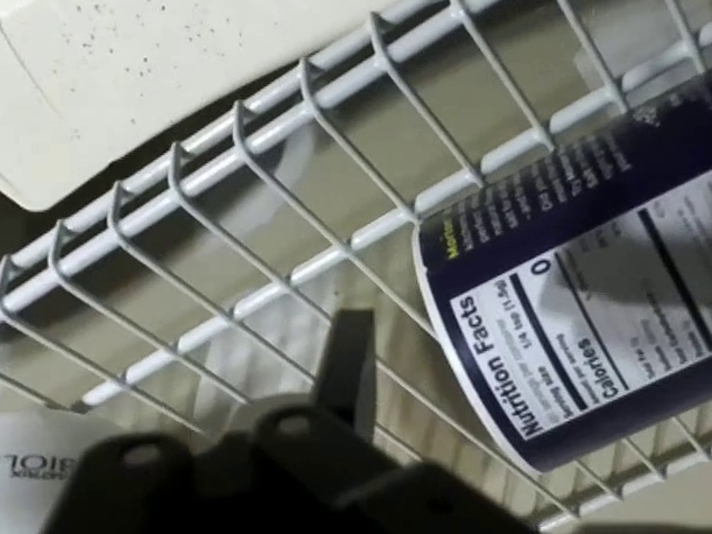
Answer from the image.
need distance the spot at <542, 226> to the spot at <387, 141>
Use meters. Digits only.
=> 0.065
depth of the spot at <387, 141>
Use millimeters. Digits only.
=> 261
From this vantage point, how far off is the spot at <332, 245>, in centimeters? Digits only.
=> 28.9
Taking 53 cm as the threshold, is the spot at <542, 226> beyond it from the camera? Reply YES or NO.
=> NO
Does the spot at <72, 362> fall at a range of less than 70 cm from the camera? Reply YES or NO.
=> YES
